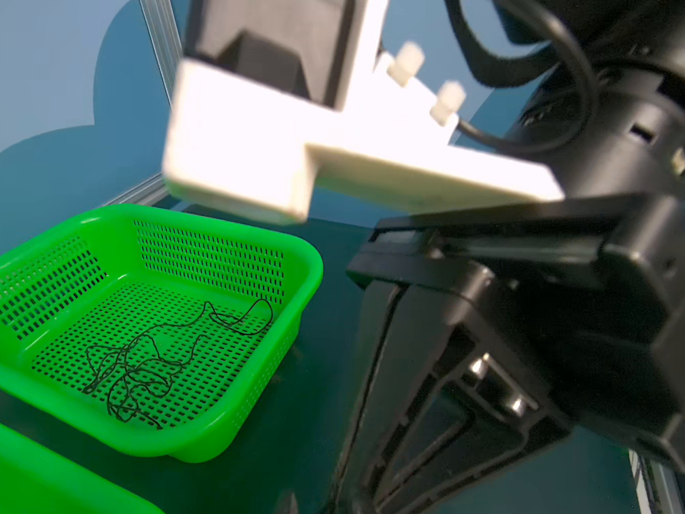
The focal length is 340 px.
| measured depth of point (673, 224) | 0.069 meters |
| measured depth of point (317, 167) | 0.079 meters |
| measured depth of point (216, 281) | 0.458 meters |
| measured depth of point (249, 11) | 0.073 meters |
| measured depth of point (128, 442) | 0.203 meters |
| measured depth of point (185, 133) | 0.068 meters |
